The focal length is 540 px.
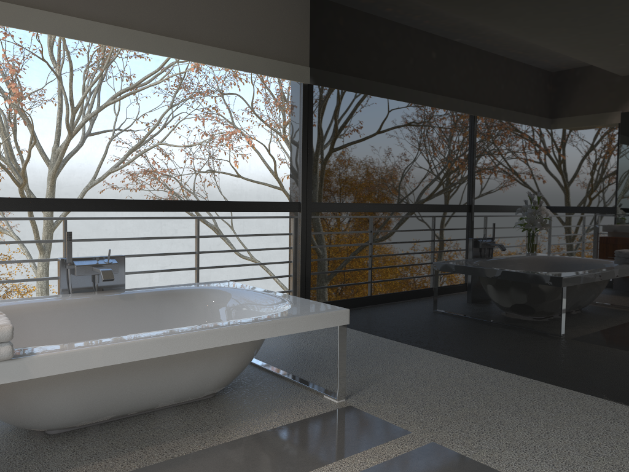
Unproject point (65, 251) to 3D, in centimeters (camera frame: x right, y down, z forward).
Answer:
(-300, 25, 656)

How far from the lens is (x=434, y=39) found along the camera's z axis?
3931 millimetres

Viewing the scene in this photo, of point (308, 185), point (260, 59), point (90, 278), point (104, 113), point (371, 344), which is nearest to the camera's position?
point (90, 278)

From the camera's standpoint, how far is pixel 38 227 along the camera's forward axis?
5125mm

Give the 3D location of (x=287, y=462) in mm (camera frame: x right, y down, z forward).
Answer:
(-113, 962, 2260)

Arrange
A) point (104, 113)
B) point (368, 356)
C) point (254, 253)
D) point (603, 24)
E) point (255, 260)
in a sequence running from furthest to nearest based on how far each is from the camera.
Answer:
point (255, 260) → point (254, 253) → point (104, 113) → point (368, 356) → point (603, 24)

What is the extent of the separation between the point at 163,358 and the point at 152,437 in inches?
13.8

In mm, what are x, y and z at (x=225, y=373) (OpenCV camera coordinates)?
(-466, 744, 2838)

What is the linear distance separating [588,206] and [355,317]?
2.15m

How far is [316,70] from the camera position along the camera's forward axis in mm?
4984

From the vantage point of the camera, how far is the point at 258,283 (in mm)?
6776

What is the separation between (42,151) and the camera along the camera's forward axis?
1535 centimetres

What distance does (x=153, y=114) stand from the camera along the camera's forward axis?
5.95 metres

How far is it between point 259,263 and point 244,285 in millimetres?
4923

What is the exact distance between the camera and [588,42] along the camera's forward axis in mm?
3088

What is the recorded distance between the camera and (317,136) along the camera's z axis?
16.4 ft

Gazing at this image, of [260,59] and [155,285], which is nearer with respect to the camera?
[260,59]

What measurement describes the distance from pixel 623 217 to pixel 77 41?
5218 millimetres

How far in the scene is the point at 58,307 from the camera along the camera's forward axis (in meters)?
3.10

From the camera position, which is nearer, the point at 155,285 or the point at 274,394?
the point at 274,394

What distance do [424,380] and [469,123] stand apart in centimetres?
173

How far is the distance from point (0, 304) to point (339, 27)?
339cm

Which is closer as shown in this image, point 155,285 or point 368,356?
point 368,356
